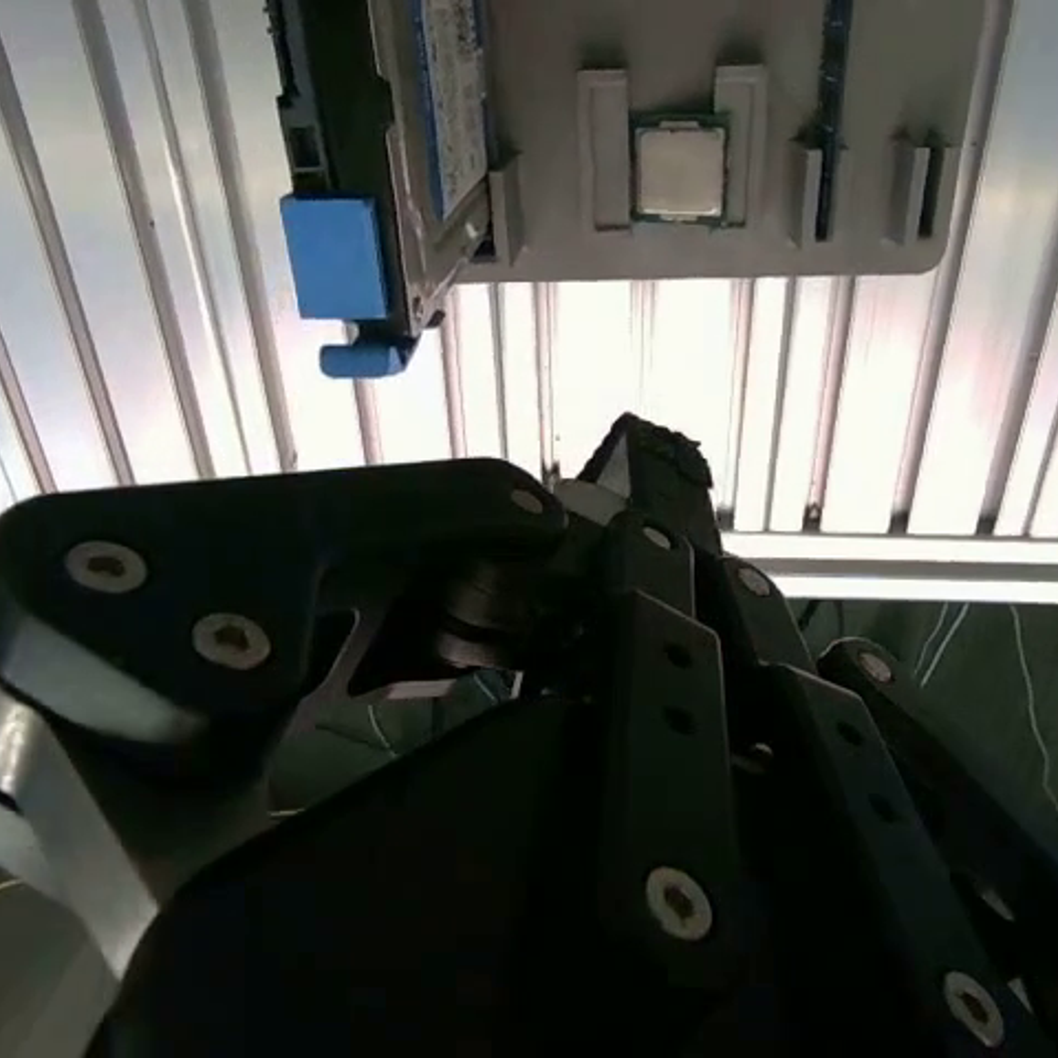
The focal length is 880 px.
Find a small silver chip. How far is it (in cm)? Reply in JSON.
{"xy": [677, 159], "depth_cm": 30.9}
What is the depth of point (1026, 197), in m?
0.327
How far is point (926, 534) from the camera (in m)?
0.405
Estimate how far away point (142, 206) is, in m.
0.346
